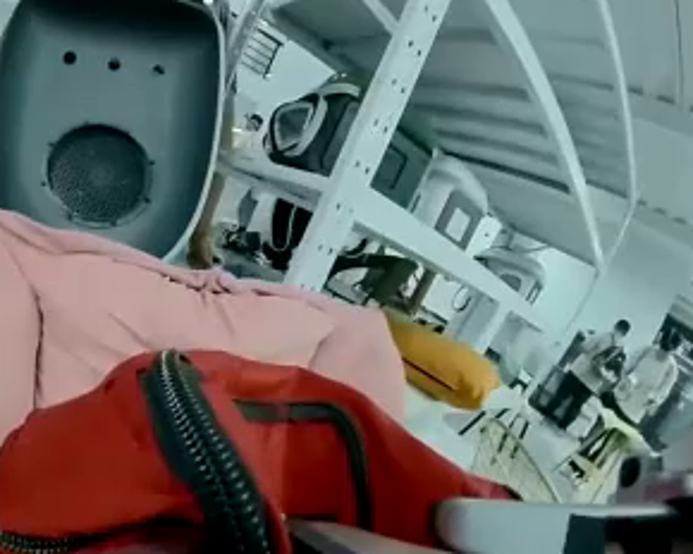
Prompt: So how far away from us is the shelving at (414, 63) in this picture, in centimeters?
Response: It's 47.0 centimeters away.

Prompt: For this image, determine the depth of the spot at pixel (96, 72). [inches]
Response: The depth is 16.4 inches.

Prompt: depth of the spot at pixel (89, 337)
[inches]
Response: Its depth is about 11.8 inches.

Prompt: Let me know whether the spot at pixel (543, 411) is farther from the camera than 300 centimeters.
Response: Yes

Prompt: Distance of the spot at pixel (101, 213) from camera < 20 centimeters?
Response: No

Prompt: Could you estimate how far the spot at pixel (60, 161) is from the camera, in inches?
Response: 15.6 inches from the camera.

